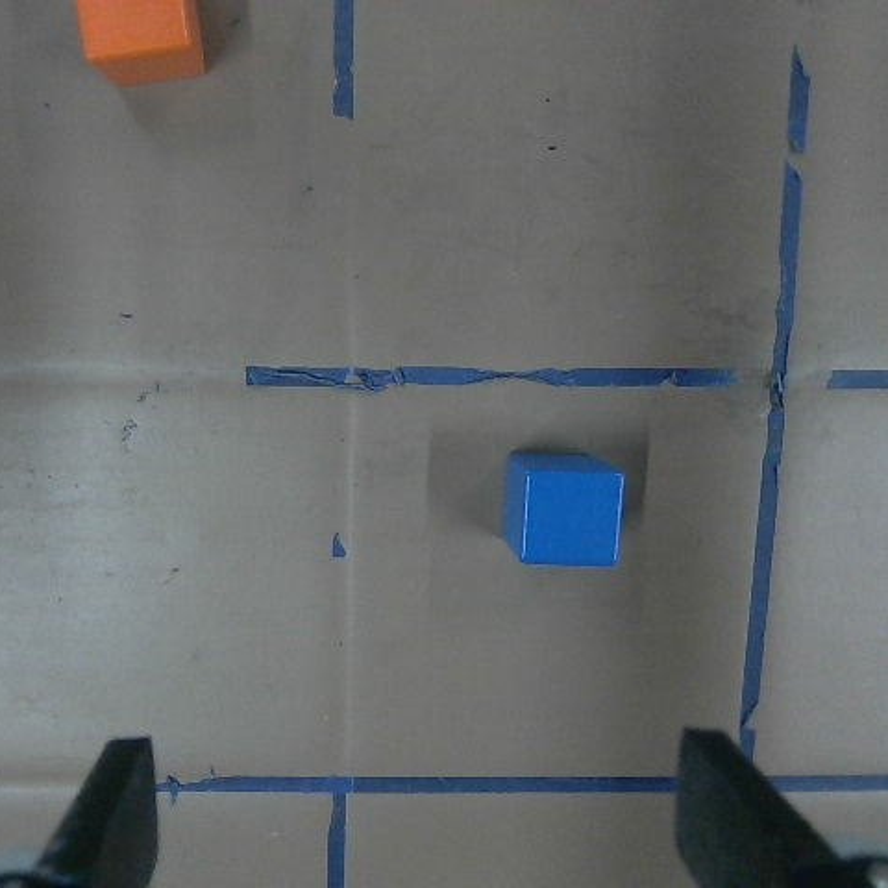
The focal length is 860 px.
In gripper-forward terms, how far away is the blue block near (563,498) from the tips?
About 26.4 centimeters
How much up or down, in gripper terms, separates the jaws' aim from the blue block near (563,498)?
0.2 centimeters up
Camera view: the blue block near (563,498) left or right of the gripper?
Right
